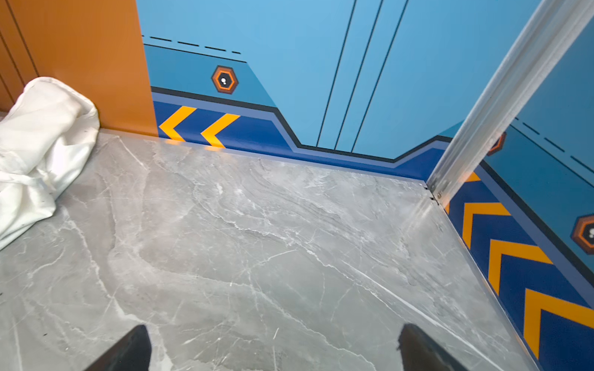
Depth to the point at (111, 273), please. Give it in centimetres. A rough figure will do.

Close to 26 cm.

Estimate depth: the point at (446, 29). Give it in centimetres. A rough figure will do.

Looks like 41 cm.

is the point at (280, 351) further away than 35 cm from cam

no

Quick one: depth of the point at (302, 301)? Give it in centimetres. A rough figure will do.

About 29 cm.

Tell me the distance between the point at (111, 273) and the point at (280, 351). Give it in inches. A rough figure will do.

Just about 8 in.

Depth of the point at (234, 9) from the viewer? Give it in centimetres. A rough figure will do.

Depth: 38 cm.

